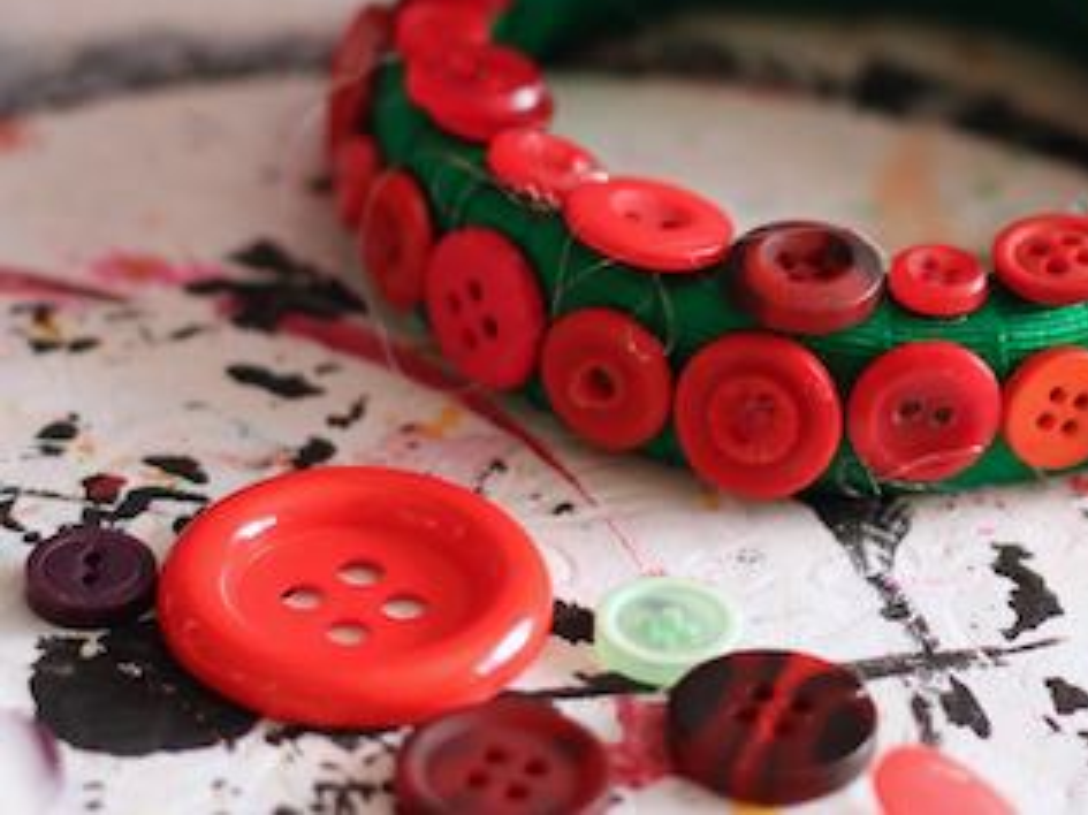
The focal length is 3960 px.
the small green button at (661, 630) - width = 0.5 in
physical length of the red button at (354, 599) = 1.4 in
